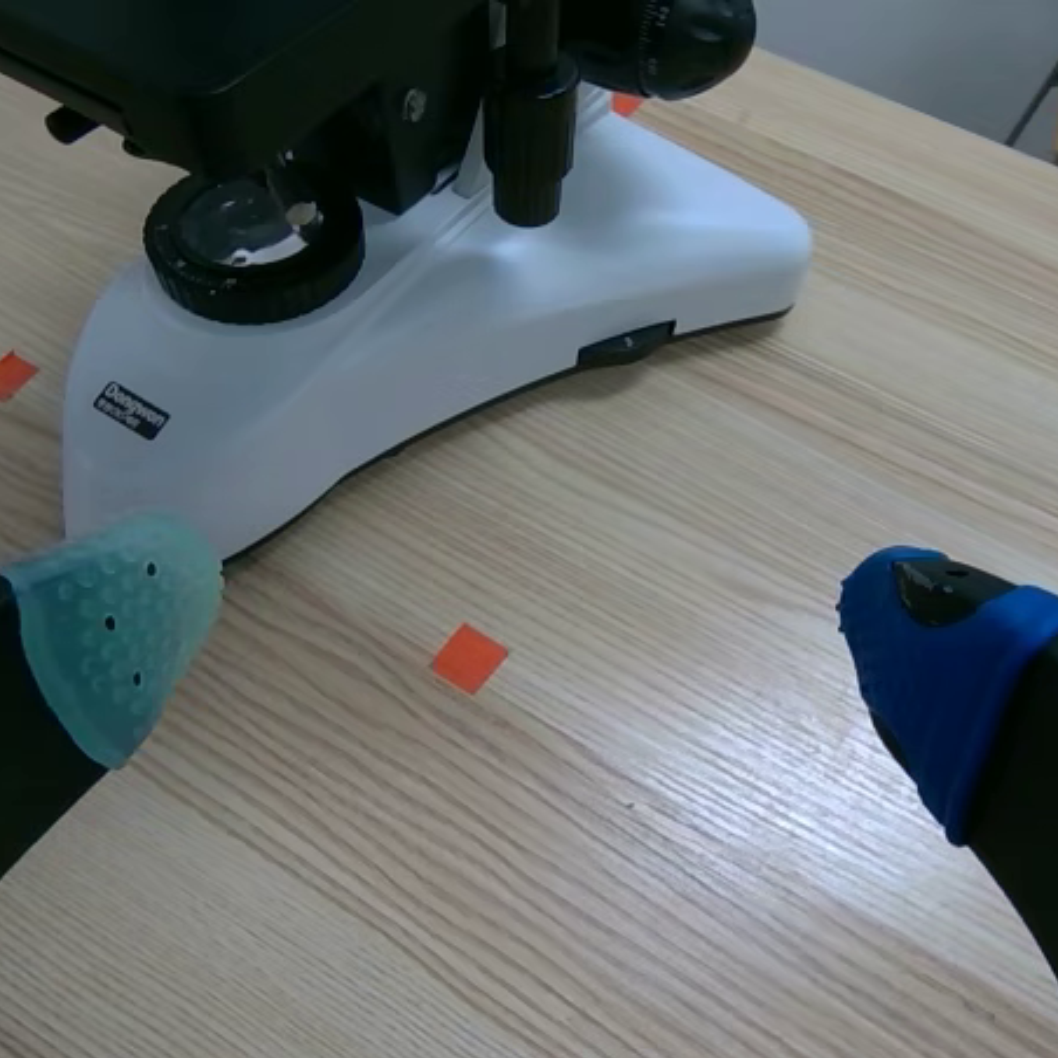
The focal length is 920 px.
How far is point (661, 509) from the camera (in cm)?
34.0
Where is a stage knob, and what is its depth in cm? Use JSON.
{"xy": [532, 122], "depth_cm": 25.4}
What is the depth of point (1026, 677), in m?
0.090
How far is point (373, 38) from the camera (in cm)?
18.1
